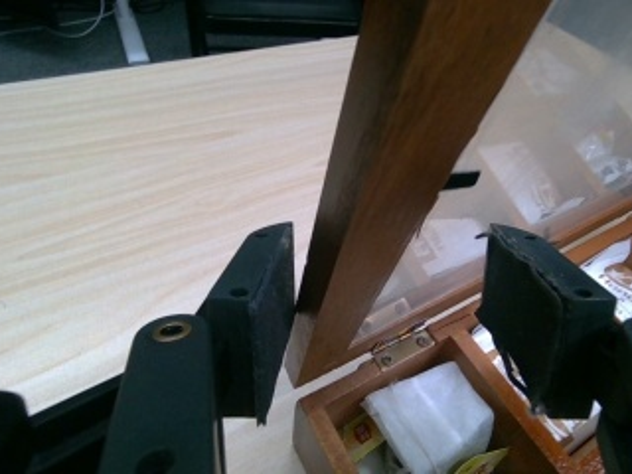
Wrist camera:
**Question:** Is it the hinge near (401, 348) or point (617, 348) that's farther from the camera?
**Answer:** hinge near (401, 348)

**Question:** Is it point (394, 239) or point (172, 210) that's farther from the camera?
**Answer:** point (172, 210)

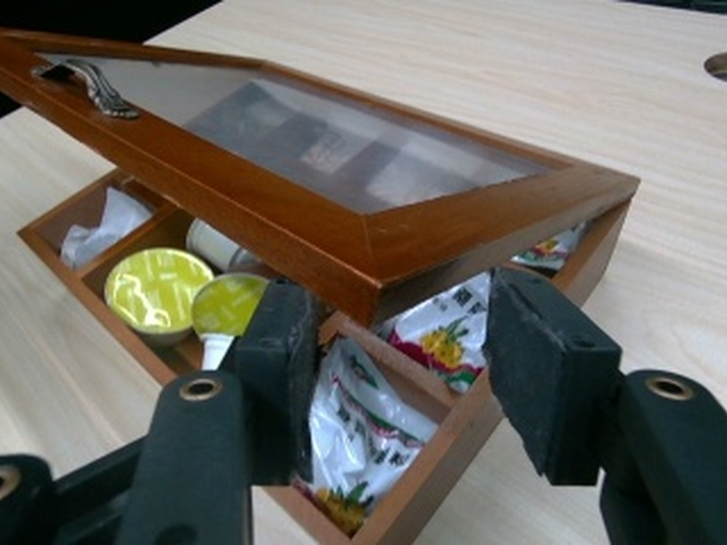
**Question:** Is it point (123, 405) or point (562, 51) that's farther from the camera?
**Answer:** point (562, 51)

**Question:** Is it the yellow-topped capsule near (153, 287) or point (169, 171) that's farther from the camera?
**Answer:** yellow-topped capsule near (153, 287)

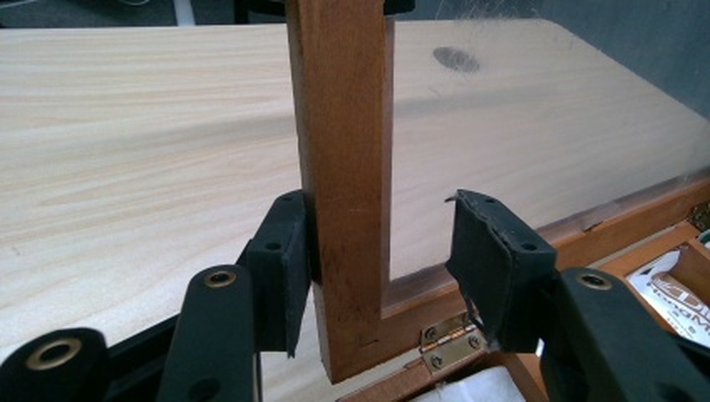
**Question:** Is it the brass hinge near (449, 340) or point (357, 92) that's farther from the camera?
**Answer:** brass hinge near (449, 340)

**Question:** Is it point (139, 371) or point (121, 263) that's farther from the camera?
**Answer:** point (121, 263)

